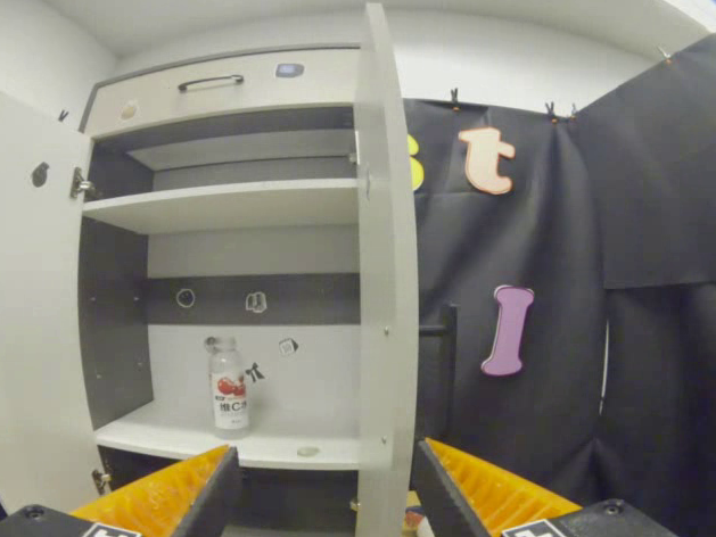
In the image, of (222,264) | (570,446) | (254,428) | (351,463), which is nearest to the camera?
(351,463)

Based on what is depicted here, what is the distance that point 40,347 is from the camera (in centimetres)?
35.9

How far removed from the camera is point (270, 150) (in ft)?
2.345

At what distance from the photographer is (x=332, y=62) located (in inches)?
20.80

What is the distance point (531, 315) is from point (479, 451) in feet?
1.590

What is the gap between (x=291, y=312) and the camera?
0.719 m

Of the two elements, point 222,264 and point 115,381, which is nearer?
point 115,381

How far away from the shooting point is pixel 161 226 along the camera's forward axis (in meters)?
0.662

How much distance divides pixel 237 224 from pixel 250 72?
0.351 meters

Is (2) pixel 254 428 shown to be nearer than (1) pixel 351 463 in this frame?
No

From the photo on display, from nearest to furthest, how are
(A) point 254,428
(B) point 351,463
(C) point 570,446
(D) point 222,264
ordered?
1. (B) point 351,463
2. (A) point 254,428
3. (D) point 222,264
4. (C) point 570,446

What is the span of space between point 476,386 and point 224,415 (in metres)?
0.712

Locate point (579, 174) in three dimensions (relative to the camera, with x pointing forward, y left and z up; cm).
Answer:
(101.9, -75.3, 37.7)

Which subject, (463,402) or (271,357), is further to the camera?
(463,402)

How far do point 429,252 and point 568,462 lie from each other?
917mm

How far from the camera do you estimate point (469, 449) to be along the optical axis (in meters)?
0.927

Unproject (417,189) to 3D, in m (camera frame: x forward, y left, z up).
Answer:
(1.070, -0.182, 0.273)

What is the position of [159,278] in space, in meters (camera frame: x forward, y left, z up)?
(0.716, 0.434, -0.015)

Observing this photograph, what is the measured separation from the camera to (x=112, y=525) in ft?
0.188

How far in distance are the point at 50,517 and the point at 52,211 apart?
21.64 inches

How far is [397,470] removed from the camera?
0.228 meters

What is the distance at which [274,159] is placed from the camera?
2.512ft

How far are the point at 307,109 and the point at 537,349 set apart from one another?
0.928m
